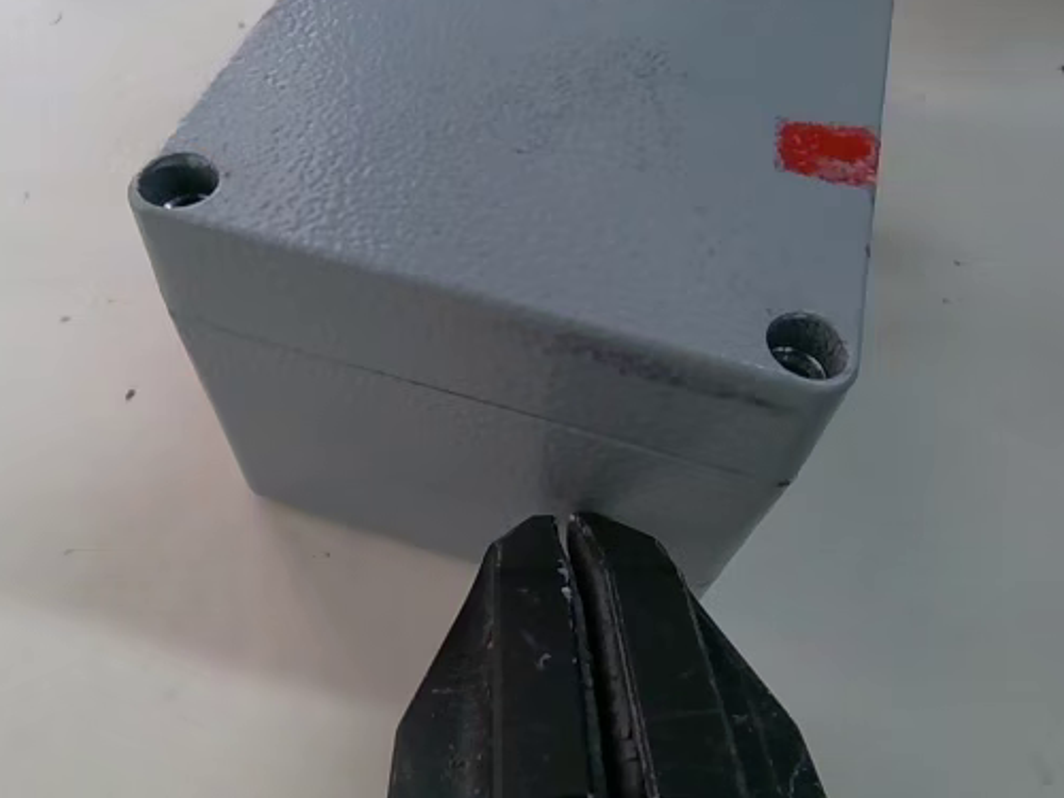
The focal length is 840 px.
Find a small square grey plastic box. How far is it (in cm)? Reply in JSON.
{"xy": [509, 239], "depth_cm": 7.6}
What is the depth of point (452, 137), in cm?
8.3
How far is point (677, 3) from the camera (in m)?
0.098
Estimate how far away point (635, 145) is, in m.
0.085
